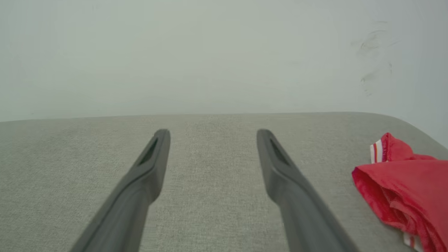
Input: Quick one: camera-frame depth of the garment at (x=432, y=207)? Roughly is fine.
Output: about 8 in
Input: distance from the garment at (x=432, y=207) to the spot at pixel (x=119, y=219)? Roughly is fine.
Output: about 10 in
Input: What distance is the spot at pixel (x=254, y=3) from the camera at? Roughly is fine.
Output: about 22 in
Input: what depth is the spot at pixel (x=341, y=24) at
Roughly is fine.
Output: about 22 in
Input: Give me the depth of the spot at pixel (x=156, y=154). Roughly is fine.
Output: about 3 in
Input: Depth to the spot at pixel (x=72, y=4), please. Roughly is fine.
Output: about 23 in
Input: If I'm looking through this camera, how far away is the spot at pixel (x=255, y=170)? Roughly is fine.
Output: about 12 in
